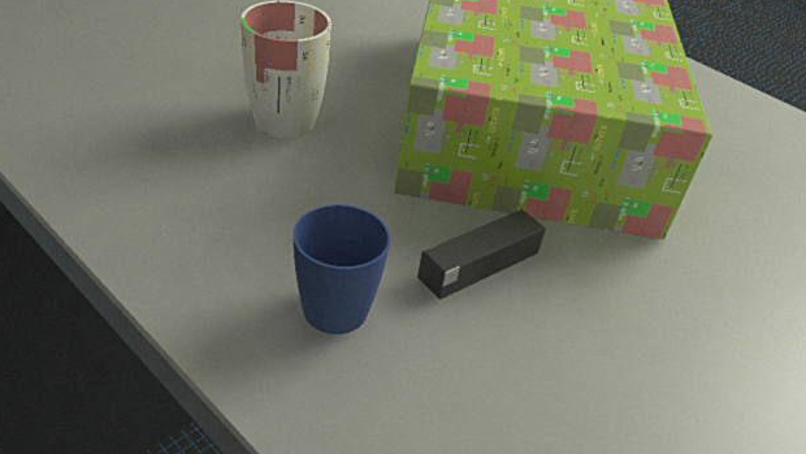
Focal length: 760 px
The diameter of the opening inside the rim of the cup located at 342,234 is 44 mm.
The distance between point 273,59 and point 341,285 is 178 mm.
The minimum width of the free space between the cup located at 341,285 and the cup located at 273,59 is 128 mm.
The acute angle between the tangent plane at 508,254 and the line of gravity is 0 degrees.
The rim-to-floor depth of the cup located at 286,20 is 71 mm.
